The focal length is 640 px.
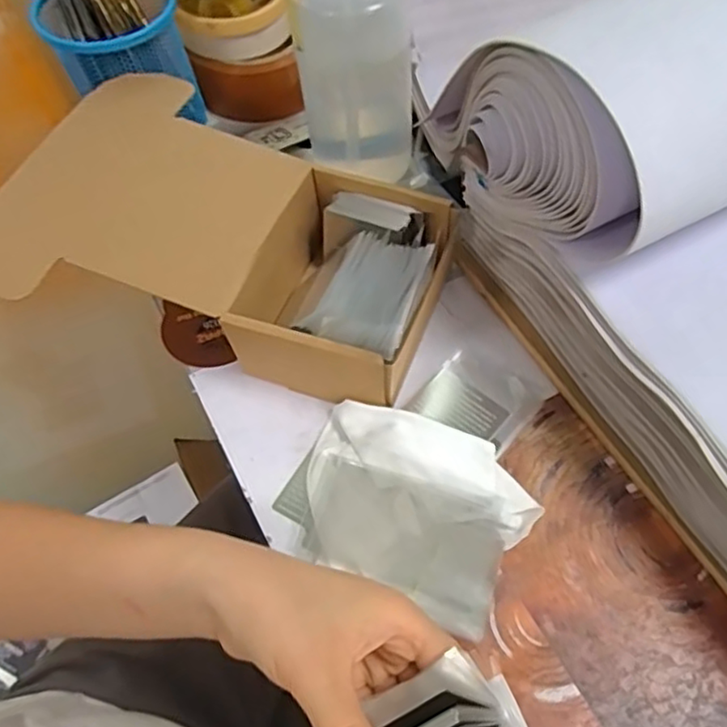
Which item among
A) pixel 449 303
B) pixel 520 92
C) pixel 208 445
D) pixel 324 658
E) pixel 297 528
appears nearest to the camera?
pixel 324 658

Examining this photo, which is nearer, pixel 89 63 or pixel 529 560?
pixel 529 560

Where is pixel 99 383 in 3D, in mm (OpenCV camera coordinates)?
(-398, 32, 1006)

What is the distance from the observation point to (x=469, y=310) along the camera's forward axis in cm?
41.6

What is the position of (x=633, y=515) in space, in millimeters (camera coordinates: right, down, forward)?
(149, 84, 341)

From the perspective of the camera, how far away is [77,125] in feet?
1.40

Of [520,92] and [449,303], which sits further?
[449,303]

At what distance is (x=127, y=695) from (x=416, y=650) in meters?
0.32

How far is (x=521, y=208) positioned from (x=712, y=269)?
10.2 cm

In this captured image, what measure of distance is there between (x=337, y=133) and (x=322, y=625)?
36.3 centimetres

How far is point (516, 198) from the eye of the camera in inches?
13.66

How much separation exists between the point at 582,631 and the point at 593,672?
0.063ft

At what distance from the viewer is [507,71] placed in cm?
32.7

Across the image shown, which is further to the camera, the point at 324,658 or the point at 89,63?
the point at 89,63

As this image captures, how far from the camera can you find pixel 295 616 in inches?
10.28

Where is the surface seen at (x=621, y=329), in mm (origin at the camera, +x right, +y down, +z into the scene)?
(128, -16, 310)

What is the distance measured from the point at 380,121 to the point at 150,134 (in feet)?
0.52

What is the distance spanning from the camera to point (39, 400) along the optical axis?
1040 millimetres

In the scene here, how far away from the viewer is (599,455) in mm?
360

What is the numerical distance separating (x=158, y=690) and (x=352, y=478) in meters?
0.28

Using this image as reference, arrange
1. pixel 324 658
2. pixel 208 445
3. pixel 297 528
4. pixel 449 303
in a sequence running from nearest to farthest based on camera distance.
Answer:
pixel 324 658 → pixel 297 528 → pixel 449 303 → pixel 208 445

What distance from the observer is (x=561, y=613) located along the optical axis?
0.32 m

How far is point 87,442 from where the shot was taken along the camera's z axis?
1.01 meters
